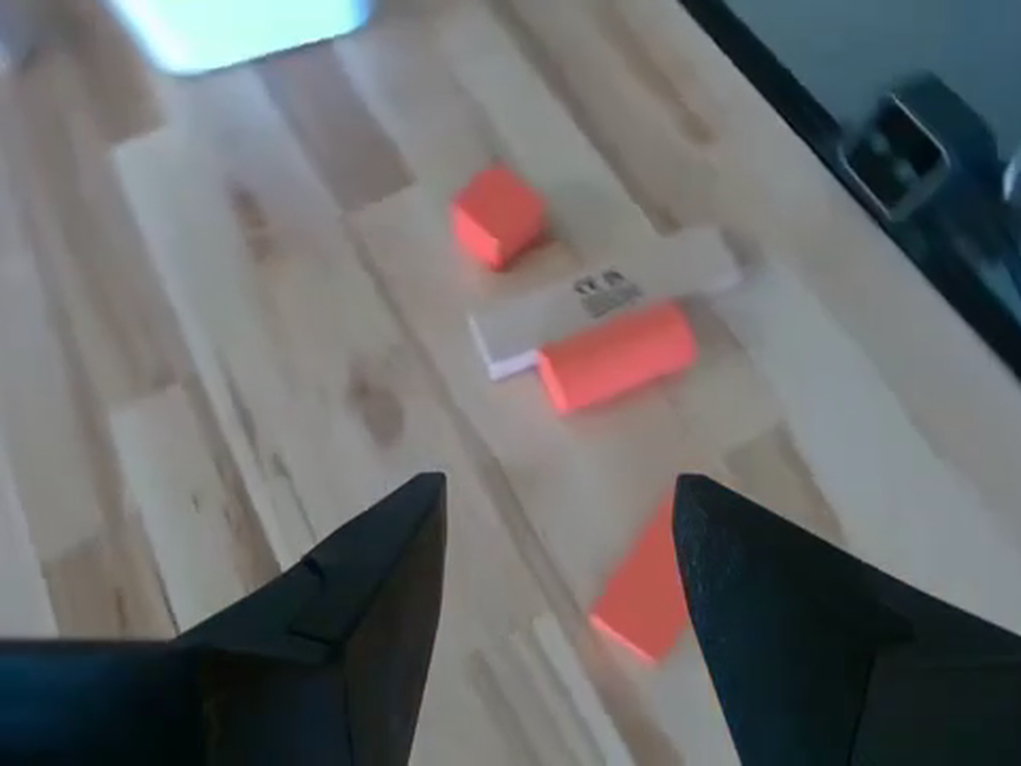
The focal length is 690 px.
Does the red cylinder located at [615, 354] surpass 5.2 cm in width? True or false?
false
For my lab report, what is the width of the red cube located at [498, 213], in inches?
I'd say 1.5 in.
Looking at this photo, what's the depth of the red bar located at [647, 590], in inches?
The camera is 10.2 in from the red bar located at [647, 590].
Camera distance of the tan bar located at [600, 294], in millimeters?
That's 302 mm.
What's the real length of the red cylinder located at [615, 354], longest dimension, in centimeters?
That's around 6.5 cm.
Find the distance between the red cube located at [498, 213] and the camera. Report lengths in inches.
11.8 in from the camera.
